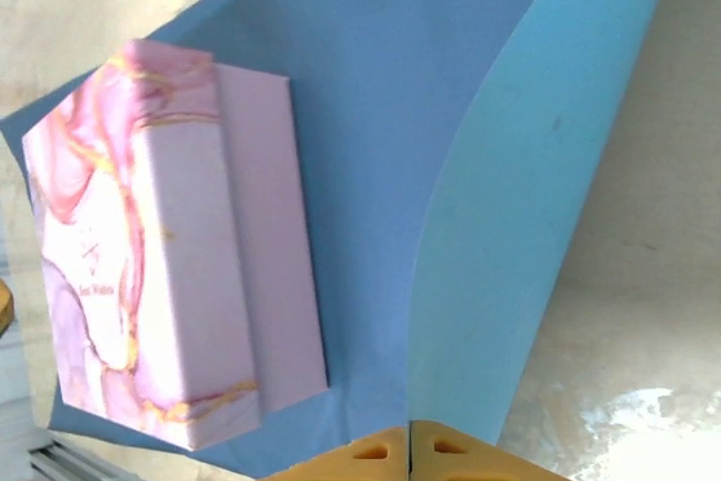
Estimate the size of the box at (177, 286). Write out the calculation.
Actual size ≈ 14.7 cm
Edges: (146, 40), (198, 446)
Size in the image = √((198 - 146)² + (446 - 40)²) = 409 px
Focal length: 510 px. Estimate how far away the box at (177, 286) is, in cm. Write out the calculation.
Depth = focal length · actual size / size in the image = 510 · 14.7 / 409 = 18.3 cm
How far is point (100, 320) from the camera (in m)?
0.229
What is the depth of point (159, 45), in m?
0.183
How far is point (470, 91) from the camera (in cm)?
17.2
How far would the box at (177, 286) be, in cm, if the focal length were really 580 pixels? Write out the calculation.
Depth = focal length · actual size / size in the image = 580 · 14.7 / 409 = 20.8 cm
